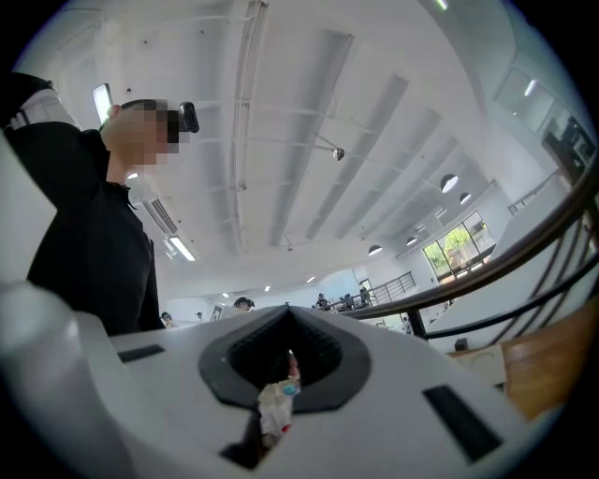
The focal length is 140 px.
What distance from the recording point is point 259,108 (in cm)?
167.8

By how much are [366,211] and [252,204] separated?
393.3cm

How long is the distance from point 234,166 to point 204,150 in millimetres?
588

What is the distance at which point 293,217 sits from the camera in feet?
13.94

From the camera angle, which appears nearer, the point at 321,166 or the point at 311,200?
the point at 321,166

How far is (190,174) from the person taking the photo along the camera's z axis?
6.916ft

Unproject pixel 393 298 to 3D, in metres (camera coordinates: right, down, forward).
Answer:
(4.886, 2.978, 5.743)

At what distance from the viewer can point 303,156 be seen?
8.581 ft

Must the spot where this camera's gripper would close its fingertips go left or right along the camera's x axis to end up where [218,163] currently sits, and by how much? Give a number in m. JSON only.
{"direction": "left", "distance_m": 1.314}

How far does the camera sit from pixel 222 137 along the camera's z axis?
5.593 feet

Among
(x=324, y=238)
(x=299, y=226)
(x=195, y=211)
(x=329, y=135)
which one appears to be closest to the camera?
(x=329, y=135)

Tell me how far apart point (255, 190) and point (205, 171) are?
114.7 cm

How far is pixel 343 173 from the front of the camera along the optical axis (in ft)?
11.36

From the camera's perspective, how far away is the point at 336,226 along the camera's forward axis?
5588 millimetres

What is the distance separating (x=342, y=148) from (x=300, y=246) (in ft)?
12.61

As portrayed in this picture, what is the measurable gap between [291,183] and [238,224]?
5.506ft

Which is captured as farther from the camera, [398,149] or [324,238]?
[324,238]

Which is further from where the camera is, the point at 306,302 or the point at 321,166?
the point at 306,302

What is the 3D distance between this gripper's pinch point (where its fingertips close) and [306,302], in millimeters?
6898

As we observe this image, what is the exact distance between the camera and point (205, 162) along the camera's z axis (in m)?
2.05

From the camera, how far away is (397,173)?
348.6 centimetres

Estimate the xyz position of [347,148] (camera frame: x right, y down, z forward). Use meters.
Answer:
(1.244, -2.066, 2.808)

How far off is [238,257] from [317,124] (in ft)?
15.20

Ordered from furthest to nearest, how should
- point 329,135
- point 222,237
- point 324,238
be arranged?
point 324,238 → point 222,237 → point 329,135

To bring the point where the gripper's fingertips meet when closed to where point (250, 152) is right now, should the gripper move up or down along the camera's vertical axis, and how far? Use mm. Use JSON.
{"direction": "up", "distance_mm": 1611}

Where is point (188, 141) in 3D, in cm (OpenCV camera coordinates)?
(-162.7, -149.8, 163.3)

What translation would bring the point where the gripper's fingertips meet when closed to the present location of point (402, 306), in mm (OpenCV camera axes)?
(628, 335, 531)
